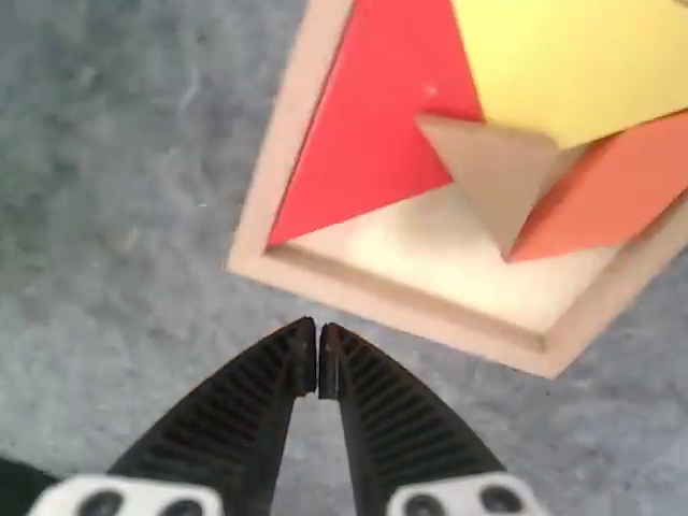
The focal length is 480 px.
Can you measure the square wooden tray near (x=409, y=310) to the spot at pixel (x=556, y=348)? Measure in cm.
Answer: about 5.3 cm
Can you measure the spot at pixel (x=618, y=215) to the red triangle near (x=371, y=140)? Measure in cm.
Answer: about 7.2 cm
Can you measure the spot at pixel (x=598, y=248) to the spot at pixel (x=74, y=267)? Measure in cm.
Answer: about 17.2 cm
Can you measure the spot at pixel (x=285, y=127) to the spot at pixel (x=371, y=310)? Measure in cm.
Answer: about 6.5 cm
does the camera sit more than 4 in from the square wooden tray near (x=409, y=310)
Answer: yes
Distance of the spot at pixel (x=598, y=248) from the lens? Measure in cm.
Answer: about 14.8 cm
